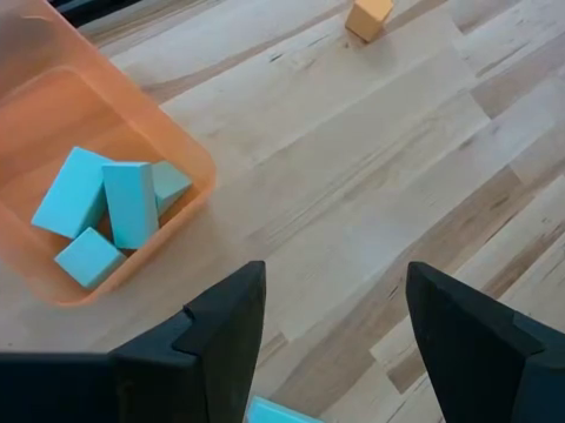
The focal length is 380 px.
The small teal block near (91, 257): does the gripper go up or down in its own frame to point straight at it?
down
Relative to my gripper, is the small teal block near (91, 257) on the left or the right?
left
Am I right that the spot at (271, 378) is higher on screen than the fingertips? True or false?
false
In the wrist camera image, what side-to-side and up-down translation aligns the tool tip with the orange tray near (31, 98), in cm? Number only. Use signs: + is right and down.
[-23.0, -4.1]
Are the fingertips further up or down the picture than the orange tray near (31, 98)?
down
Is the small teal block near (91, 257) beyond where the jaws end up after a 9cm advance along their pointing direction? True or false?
true
